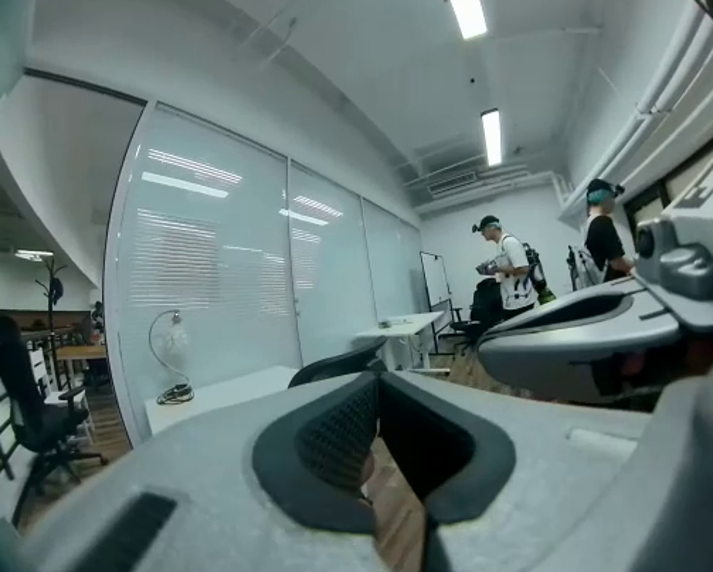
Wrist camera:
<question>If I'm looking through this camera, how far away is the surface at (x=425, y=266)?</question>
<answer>10.8 ft</answer>
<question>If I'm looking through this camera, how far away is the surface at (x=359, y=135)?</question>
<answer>8.4 ft</answer>
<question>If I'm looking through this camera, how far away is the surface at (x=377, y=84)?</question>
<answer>5.8 ft</answer>
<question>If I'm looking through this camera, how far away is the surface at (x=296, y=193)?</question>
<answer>5.6 ft</answer>
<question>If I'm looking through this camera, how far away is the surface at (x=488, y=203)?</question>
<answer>10.9 ft</answer>
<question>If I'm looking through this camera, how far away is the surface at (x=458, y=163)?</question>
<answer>9.8 ft</answer>
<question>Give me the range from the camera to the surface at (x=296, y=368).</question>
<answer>5.0 ft</answer>
